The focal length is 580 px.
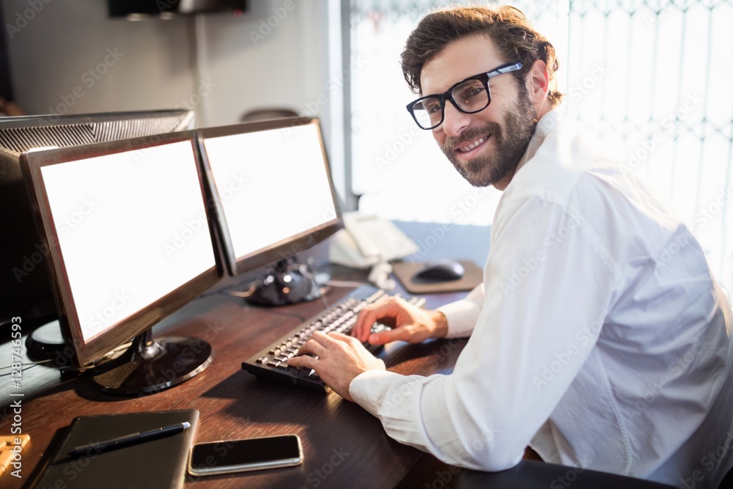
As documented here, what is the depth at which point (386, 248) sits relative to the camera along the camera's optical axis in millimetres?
1856

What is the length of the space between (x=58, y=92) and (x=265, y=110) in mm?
2203

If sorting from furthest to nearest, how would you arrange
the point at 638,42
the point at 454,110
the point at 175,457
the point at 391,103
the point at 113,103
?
the point at 113,103 > the point at 391,103 > the point at 638,42 > the point at 454,110 > the point at 175,457

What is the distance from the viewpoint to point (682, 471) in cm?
105

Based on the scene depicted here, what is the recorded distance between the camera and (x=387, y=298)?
4.61 ft

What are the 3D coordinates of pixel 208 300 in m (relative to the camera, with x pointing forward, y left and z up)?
(1.56, 0.42, -0.15)

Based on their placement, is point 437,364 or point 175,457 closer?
point 175,457

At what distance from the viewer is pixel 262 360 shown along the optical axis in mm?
1132

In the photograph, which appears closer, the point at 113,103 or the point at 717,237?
the point at 717,237

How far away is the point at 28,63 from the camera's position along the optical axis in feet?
14.1

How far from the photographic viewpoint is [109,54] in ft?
12.7

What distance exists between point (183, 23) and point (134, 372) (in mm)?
2966

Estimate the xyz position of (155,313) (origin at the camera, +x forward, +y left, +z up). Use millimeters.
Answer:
(1104, 402, -131)

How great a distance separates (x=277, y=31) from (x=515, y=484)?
2.96 metres

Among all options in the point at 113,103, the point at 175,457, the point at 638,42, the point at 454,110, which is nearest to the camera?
the point at 175,457

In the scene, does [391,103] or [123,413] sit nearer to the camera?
[123,413]

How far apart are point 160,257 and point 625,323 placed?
0.84 meters

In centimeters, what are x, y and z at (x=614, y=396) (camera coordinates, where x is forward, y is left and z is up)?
(99, -42, -26)

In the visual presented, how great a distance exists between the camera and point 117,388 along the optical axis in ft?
3.48

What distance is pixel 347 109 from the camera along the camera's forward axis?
3334 mm

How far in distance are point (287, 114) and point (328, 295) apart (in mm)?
1569

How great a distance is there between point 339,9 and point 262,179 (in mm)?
2080

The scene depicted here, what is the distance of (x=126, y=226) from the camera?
1.03 m
